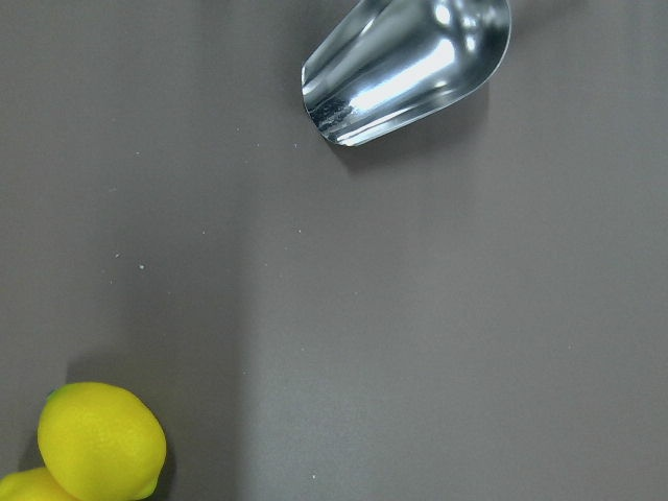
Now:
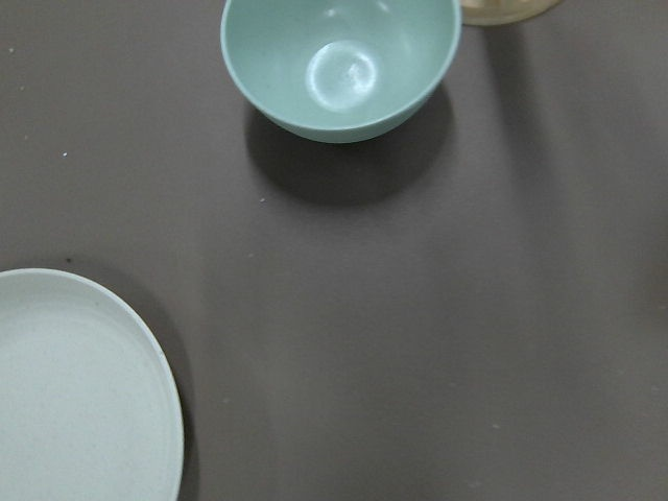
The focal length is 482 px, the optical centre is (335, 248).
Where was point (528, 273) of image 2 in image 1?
[189, 45]
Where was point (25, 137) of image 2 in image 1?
out of view
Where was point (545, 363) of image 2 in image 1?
[185, 114]
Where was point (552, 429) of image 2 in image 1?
[179, 160]
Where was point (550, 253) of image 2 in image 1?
[210, 31]
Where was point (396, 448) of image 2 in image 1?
[63, 157]
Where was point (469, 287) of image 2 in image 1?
[142, 48]
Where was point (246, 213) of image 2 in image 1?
out of view
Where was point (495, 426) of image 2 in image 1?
[138, 152]
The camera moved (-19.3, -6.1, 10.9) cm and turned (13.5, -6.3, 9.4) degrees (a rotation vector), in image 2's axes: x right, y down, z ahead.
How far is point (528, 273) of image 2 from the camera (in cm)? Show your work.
Match in image 1: (189, 45)
Lens distortion: small
With the camera's turn undone = (189, 45) rotated by (-13.5, 6.3, -9.4) degrees = (233, 192)
Parallax in x = 233 − 528 = -295 px
Pixels from centre = 233 − 335 = -102 px
Depth = (focal length × move right − pixels from centre × move ahead) / parallax = (482 × (-19.3) − (-102) × 10.9) / (-295) = (-9302.6 − (-1111.8)) / (-295) = -8190.8 / (-295) = 27.8 cm
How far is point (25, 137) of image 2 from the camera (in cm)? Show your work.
Match in image 1: out of view, so can't triangulate
Estimated depth ≈ 33.8 cm
